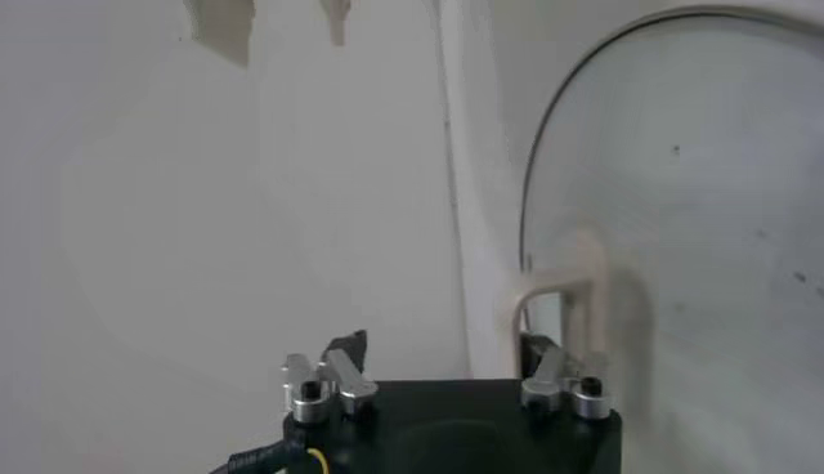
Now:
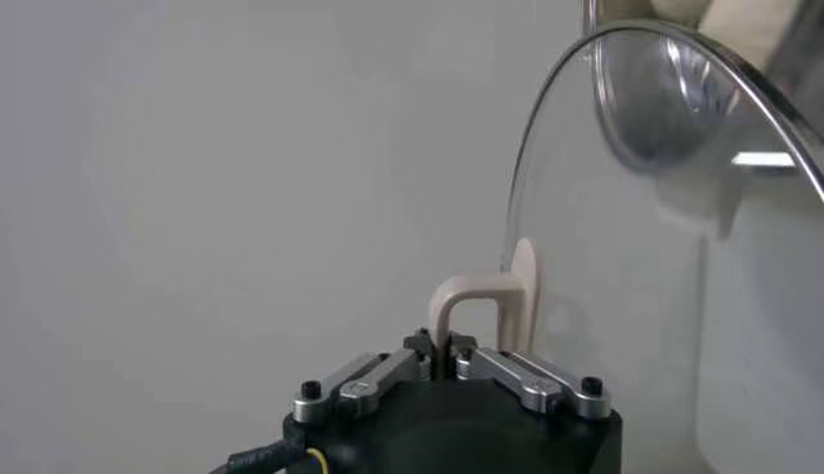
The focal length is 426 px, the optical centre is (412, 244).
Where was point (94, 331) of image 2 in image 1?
out of view
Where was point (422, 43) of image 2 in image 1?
out of view
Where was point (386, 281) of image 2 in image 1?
[107, 242]
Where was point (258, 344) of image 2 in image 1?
out of view
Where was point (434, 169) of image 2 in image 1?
[144, 102]
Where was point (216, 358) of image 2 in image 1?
out of view
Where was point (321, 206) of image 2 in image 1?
[0, 154]
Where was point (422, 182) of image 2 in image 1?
[132, 118]
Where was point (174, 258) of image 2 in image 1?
out of view
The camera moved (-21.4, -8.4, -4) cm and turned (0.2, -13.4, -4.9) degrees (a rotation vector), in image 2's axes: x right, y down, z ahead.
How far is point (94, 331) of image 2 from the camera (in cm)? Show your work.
Same point in image 1: out of view, so can't triangulate
Depth ~ 73.7 cm
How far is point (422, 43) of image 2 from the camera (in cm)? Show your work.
Same point in image 1: out of view, so can't triangulate
Depth ~ 57.4 cm
